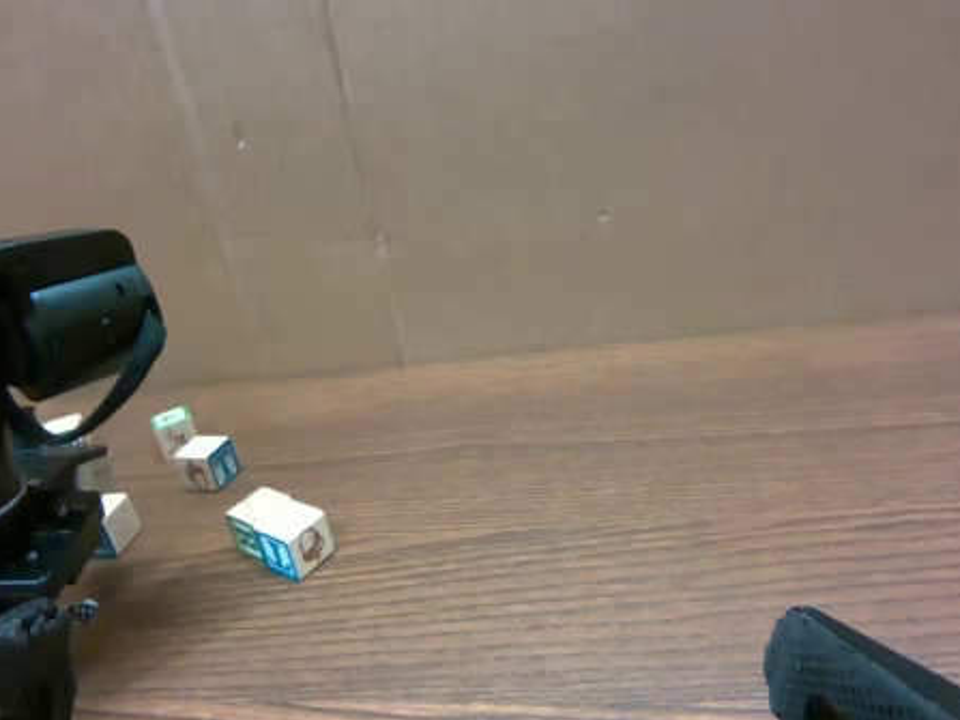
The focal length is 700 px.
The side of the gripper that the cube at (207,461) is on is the left.
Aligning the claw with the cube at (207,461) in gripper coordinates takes 168 mm left and 188 mm down.
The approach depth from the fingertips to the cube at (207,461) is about 361 mm.
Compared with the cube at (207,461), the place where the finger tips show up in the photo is lower.
